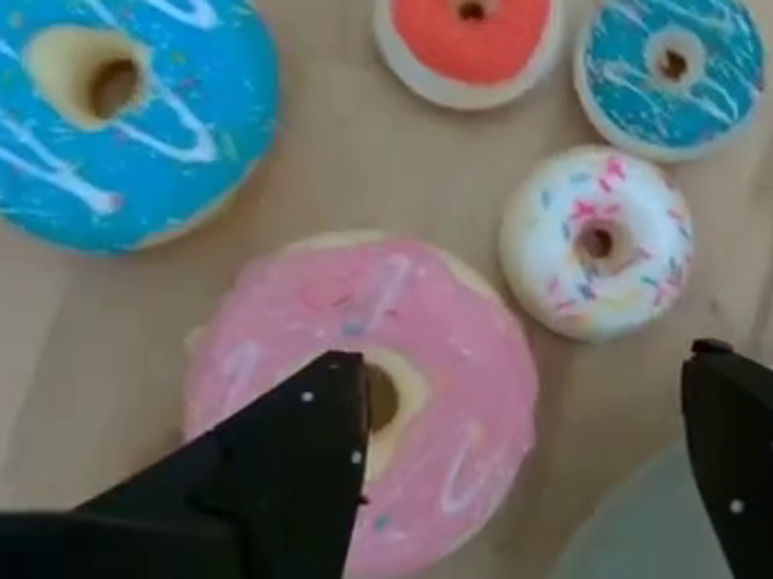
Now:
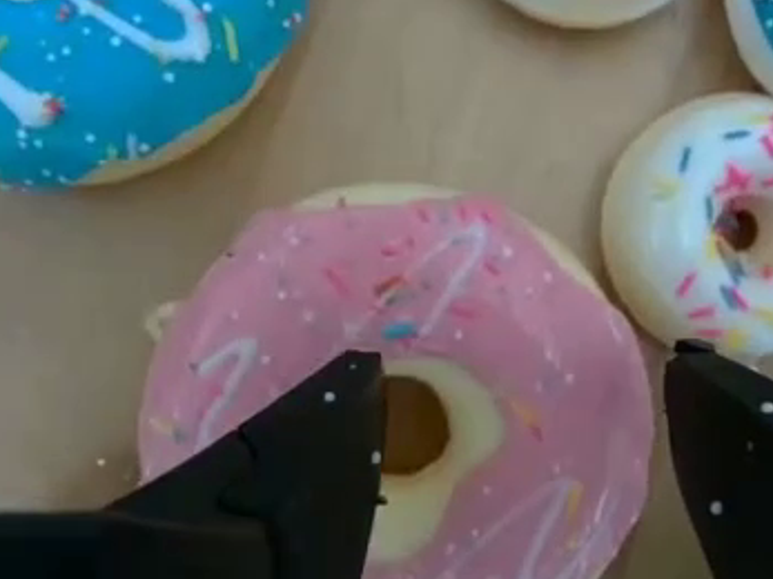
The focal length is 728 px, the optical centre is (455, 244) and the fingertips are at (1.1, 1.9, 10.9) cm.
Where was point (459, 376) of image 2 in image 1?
[397, 359]
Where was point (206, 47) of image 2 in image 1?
[212, 152]
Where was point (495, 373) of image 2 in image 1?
[420, 355]
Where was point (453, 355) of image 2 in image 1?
[390, 344]
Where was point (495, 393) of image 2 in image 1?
[421, 368]
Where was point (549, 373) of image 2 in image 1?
[453, 352]
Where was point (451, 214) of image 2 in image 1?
[382, 250]
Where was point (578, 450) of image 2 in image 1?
[478, 403]
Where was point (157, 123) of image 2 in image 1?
[182, 204]
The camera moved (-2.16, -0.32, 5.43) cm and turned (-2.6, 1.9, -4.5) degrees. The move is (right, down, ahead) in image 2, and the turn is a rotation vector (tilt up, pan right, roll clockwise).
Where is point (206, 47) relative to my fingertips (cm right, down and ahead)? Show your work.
Same point in image 1: (212, 152)
Lens distortion: small
With the camera's turn undone = (212, 152) rotated by (2.6, -1.9, 4.5) degrees = (192, 97)
Disparity in y = 97 - 47 = 50 px
Pixels from centre = 97 - 244 = -147 px
Depth = (focal length * move down - pixels from centre * move ahead) / disparity = (728 * (-0.32) - (-147) * 5.43) / 50 = (-232.96 - (-798.21)) / 50 = 565.25 / 50 = 11.3 cm
Right of the camera = (x - centre x) * depth / focal length = (206 - 455) * 11.3 / 728 = -3.9 cm
Down from the camera = (y - centre y) * depth / focal length = (47 - 244) * 11.3 / 728 = -3.1 cm
From the fingertips = (right, down, depth) - fingertips = (-3.9, -3.1, 11.3) - (1.1, 1.9, 10.9) = (-5.0, -5.0, 0.4) cm
Between the fingers? no
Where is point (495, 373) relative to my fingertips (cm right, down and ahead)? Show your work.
Same point in image 1: (420, 355)
Lens distortion: small
With the camera's turn undone = (420, 355) rotated by (2.6, -1.9, 4.5) degrees = (389, 318)
Disparity in x = 389 - 495 = -106 px
Pixels from centre = 389 - 455 = -66 px
Depth = (focal length * move right - pixels from centre * move ahead) / disparity = (728 * (-2.16) - (-66) * 5.43) / (-106) = (-1572.48 - (-358.38)) / (-106) = -1214.1 / (-106) = 11.5 cm
Right of the camera = (x - centre x) * depth / focal length = (495 - 455) * 11.5 / 728 = 0.6 cm
Down from the camera = (y - centre y) * depth / focal length = (373 - 244) * 11.5 / 728 = 2.0 cm
From the fingertips = (right, down, depth) - fingertips = (0.6, 2.0, 11.5) - (1.1, 1.9, 10.9) = (-0.5, 0.1, 0.6) cm
Between the fingers? yes
